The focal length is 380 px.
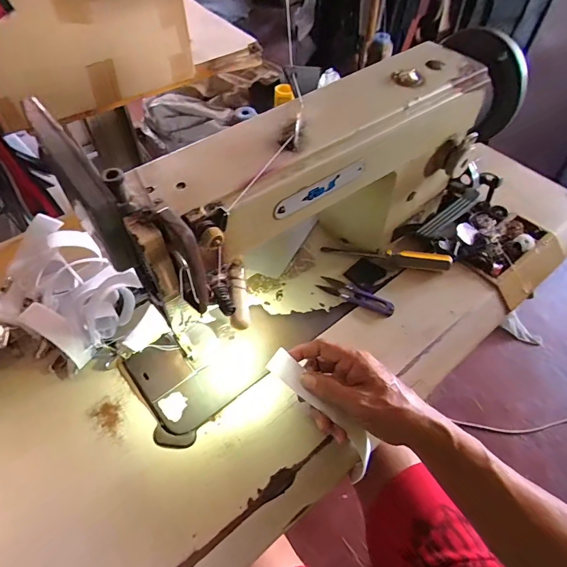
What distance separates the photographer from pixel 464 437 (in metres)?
0.348

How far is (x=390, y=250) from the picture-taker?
0.519 m

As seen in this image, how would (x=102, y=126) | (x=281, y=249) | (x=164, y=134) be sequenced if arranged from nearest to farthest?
(x=281, y=249), (x=102, y=126), (x=164, y=134)

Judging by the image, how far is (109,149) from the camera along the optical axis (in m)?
1.071

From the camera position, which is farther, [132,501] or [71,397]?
[71,397]

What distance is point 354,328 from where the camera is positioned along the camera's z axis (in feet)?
1.542

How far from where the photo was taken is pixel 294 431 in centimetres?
39.4

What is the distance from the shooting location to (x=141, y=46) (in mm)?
688

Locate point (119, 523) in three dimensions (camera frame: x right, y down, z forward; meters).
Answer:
(-0.149, 0.219, 0.349)

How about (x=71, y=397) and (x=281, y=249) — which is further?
(x=281, y=249)

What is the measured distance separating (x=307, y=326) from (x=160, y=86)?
1.960 feet

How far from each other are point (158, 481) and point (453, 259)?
0.438m

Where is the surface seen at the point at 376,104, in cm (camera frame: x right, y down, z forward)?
(9.1, -17.4, 37.2)

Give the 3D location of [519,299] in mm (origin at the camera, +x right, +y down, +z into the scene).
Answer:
(329, 22, 534)

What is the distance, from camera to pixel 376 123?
1.132 feet

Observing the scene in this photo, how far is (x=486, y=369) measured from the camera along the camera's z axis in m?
1.274

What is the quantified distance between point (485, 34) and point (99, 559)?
0.716 metres

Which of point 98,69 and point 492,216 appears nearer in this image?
point 492,216

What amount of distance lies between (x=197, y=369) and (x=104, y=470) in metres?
0.130

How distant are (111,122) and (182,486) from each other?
39.50 inches

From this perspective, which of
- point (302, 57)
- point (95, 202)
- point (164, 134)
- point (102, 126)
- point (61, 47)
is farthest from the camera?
point (164, 134)

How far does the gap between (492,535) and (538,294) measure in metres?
1.291

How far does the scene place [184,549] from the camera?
335 millimetres
